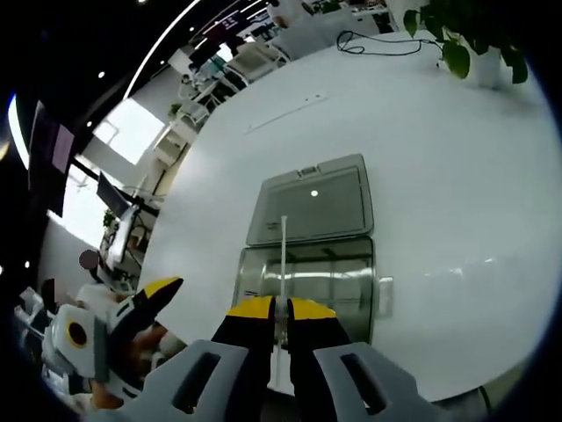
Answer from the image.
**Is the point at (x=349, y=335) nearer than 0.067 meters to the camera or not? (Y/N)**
N

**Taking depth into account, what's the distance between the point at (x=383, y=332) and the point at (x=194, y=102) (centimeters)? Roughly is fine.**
366 centimeters

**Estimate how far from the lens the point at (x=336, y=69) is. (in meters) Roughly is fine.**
0.44 meters

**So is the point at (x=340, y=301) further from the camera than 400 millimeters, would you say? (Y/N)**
N

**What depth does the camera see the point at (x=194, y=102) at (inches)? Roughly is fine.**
103 inches

